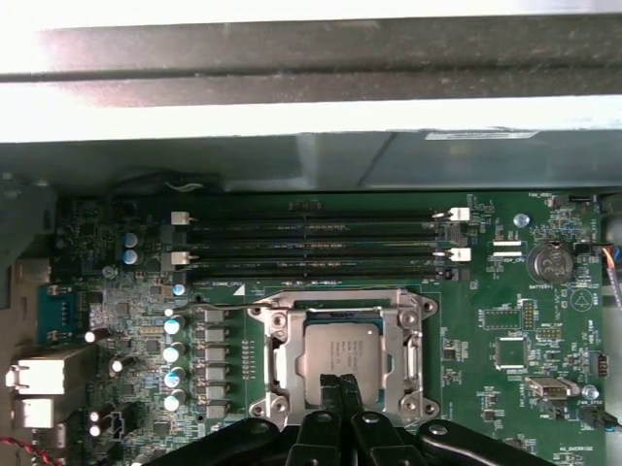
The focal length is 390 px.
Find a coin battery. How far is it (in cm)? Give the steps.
Pixel: (547, 262)
Edges: (527, 263), (573, 263)
Span in pixels = 573 - 527 = 46 px
Real span: about 2.3 cm
Distance = focal length * real span / span in pixels = 390 * 2.3 / 46 = 19.5 cm
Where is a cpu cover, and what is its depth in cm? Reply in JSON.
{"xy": [281, 335], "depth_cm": 20.8}
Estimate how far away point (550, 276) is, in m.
0.204
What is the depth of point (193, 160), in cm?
15.8
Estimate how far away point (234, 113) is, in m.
0.064
